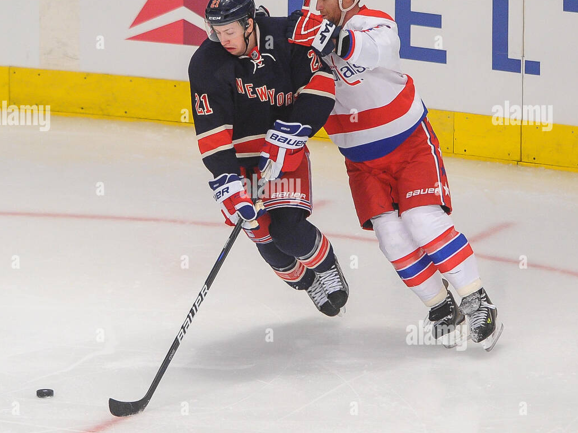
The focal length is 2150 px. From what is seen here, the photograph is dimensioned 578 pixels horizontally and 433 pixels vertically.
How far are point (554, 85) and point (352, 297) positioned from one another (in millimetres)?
4095

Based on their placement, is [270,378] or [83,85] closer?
[270,378]

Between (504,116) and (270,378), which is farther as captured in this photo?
(504,116)

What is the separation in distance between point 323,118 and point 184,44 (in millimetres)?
6792

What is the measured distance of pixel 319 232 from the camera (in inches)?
294

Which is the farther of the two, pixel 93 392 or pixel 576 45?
pixel 576 45

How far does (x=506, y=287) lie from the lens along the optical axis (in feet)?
27.9

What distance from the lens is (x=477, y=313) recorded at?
6935 millimetres

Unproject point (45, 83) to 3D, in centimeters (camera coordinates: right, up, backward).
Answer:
(-158, 86, -1392)

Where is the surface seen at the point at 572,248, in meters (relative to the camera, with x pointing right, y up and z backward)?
(1.26, -0.14, -9.61)

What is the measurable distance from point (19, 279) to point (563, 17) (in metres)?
4.55

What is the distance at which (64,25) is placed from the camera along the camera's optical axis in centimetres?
1382

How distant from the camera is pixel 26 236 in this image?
9.45 m

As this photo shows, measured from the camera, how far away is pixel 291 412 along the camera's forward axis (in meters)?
6.05

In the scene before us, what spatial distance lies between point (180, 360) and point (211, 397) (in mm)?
647

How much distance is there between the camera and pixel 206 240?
9638mm

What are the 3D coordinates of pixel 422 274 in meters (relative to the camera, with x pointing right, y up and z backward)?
(0.44, -0.19, -7.09)

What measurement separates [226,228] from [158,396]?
383cm

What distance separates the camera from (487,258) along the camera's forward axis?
9258mm

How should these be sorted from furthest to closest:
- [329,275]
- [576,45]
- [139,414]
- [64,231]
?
[576,45], [64,231], [329,275], [139,414]

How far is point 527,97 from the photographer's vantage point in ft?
40.1

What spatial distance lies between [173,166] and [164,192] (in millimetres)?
997

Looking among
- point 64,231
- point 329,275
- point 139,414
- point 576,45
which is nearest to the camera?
point 139,414
